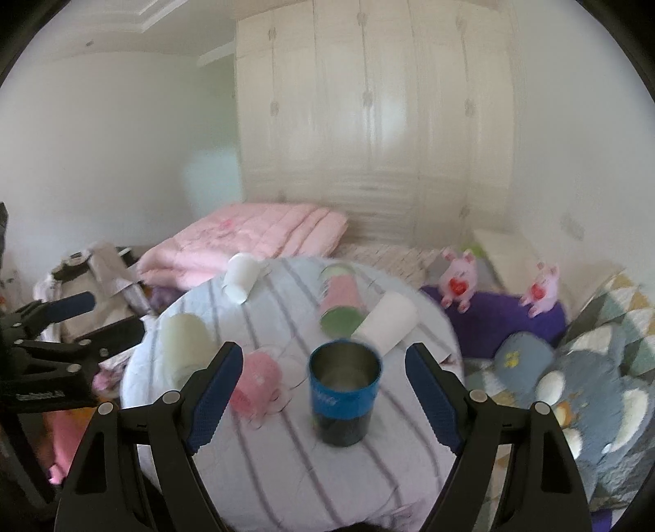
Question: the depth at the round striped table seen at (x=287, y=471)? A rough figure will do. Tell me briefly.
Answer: I'd say 21 cm.

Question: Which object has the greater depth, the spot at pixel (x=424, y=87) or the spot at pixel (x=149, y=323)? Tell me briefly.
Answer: The more distant is the spot at pixel (x=424, y=87).

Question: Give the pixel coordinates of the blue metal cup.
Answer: (x=344, y=393)

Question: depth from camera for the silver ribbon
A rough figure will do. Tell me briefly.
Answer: I don't see the silver ribbon anywhere in the frame.

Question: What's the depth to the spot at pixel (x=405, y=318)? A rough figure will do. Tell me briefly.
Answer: That's 34 cm.

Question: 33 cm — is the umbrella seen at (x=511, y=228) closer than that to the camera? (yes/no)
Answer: No umbrella in view, so I can't say.

